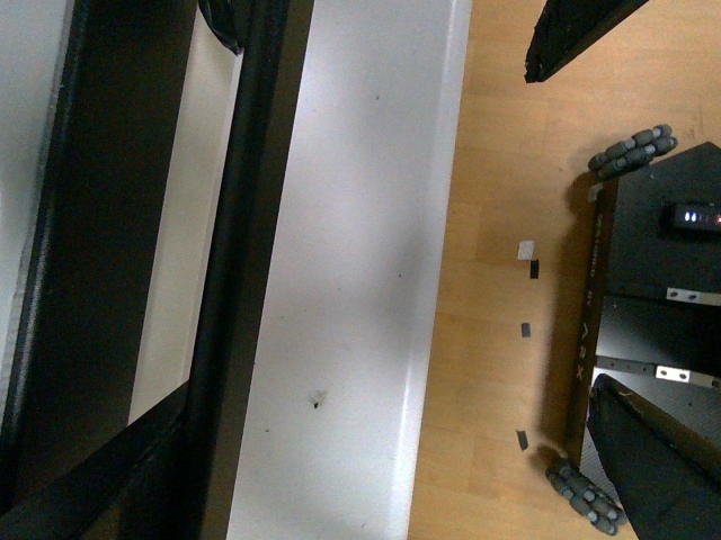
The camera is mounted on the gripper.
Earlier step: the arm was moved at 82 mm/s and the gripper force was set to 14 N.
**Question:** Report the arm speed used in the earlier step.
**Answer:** 82 mm/s

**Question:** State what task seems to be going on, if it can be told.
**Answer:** unclear; no object is being held

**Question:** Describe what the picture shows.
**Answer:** A tilted view past dark gripper parts shows a long white panel with dark bars beside it, and a black wheeled base on a light brown wood-look floor.

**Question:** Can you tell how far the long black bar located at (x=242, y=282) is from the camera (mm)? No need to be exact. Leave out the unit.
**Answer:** 77

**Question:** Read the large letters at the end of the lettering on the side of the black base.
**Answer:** ARX

